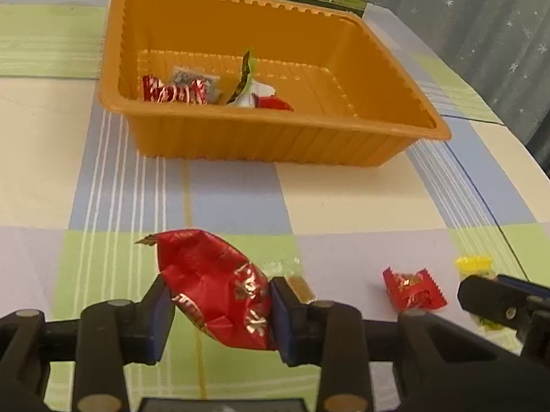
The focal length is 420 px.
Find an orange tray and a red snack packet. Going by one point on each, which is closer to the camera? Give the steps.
Orange tray: at (355, 100), depth ≈ 41.9 cm
Red snack packet: at (217, 288), depth ≈ 14.4 cm
Compare the depths: 14.4 < 41.9
Closer: red snack packet
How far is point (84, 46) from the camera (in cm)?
40.8
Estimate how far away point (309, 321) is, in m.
0.101
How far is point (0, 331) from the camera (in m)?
0.083
